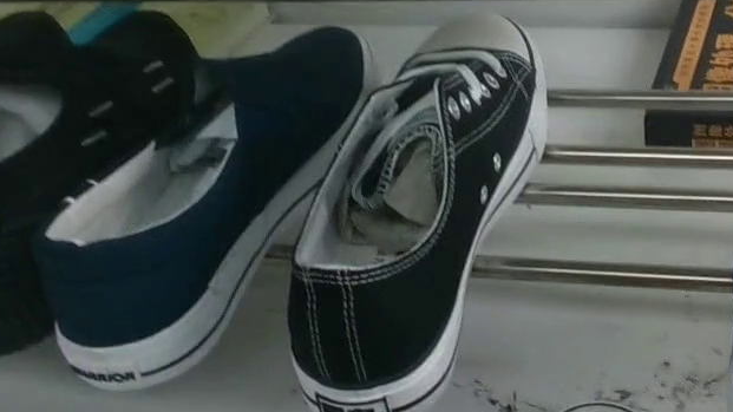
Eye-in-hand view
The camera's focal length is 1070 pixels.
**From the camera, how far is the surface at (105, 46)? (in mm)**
Roughly 655 millimetres.

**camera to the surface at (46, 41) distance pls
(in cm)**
Depth: 63.2 centimetres.

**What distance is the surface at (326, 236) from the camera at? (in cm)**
46.5 centimetres from the camera.

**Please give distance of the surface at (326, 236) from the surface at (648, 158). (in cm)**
Around 23.9 centimetres, point to point.

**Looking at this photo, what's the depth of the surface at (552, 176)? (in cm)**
69.5 centimetres or so.

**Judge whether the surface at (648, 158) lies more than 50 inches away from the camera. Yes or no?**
No

